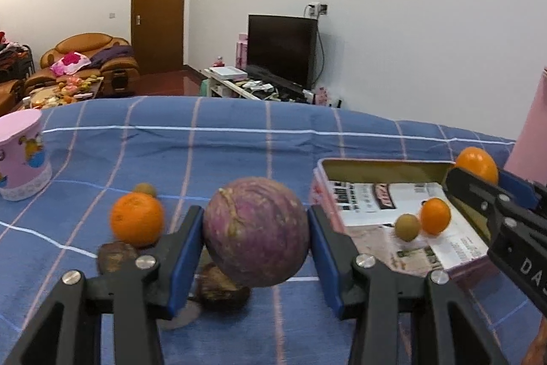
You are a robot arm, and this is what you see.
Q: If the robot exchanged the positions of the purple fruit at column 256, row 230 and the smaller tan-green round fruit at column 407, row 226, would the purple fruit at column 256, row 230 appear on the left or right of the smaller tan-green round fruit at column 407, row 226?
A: right
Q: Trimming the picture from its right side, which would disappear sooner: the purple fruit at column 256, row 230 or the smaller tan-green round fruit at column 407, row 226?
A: the smaller tan-green round fruit
